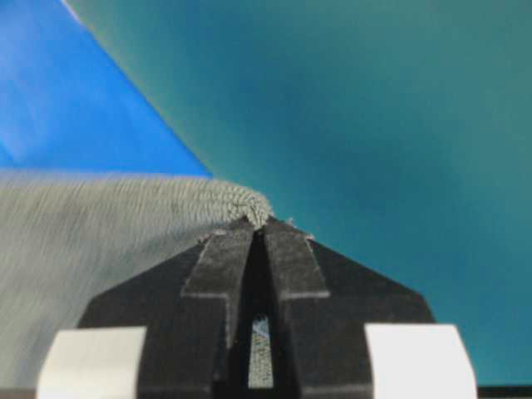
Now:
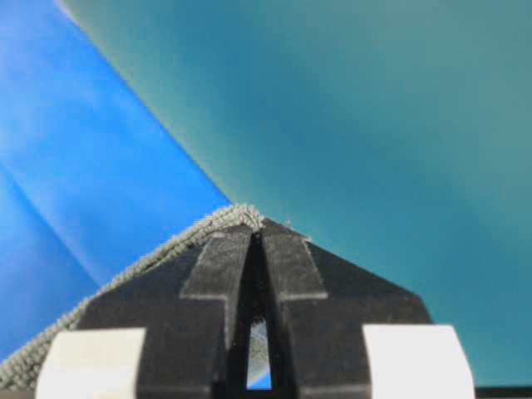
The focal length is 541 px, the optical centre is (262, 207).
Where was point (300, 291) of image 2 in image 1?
on the gripper
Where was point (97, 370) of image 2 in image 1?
on the gripper
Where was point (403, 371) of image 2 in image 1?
on the gripper
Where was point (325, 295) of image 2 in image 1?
on the gripper
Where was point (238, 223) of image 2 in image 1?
moved
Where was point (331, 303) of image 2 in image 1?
on the gripper
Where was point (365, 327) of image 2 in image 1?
on the gripper
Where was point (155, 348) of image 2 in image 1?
on the gripper
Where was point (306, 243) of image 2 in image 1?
on the gripper
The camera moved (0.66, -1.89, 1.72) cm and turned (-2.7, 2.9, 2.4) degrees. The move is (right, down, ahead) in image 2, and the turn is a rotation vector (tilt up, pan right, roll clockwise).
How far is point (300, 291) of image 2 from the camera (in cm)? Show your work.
Match in image 1: it moves with the camera, so can't triangulate
Depth by eye ≈ 9.3 cm
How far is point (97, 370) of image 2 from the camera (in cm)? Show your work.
Match in image 1: it moves with the camera, so can't triangulate
Depth by eye ≈ 7.7 cm
